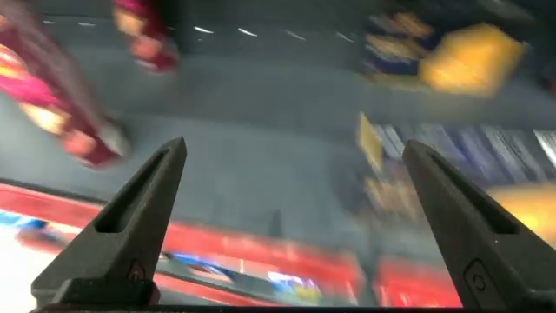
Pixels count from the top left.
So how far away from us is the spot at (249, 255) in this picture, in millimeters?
289 millimeters
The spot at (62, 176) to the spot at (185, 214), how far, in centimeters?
17.9 centimeters
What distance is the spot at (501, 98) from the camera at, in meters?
0.376 meters
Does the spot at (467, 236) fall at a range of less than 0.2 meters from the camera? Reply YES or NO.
YES
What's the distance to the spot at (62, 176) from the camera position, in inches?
13.9 inches
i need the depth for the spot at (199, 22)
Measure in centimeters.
47.9 centimeters
